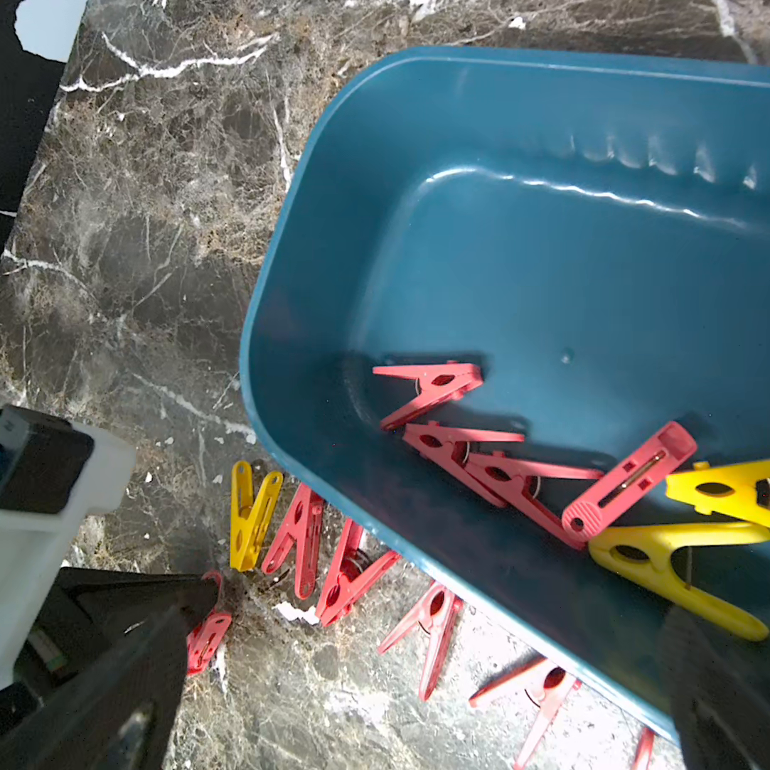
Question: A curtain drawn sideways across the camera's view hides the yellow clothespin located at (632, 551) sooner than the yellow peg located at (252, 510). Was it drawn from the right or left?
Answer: Right.

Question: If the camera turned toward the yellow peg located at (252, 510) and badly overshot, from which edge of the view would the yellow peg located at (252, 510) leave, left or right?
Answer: Right.

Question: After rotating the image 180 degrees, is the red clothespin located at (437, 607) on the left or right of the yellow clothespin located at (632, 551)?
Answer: Right.

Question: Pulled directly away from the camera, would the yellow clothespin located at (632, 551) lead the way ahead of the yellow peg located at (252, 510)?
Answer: No.

